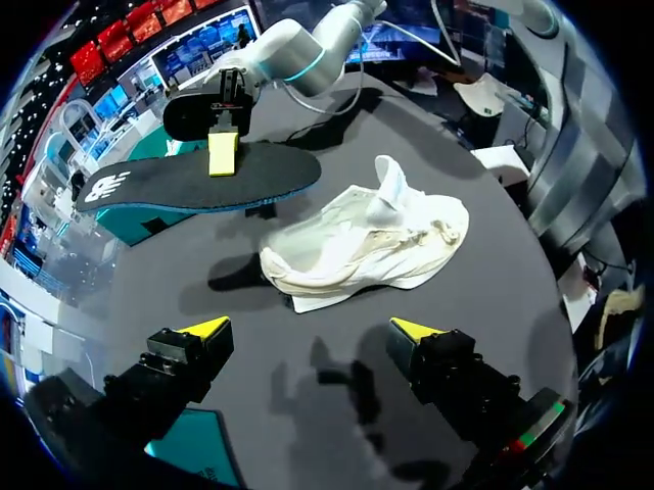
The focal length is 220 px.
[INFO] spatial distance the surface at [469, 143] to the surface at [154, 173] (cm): 211.1
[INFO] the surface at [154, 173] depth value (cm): 13.9
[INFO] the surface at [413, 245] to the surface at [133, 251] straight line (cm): 63.5
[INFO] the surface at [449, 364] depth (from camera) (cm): 5.9
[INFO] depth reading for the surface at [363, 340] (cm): 25.1
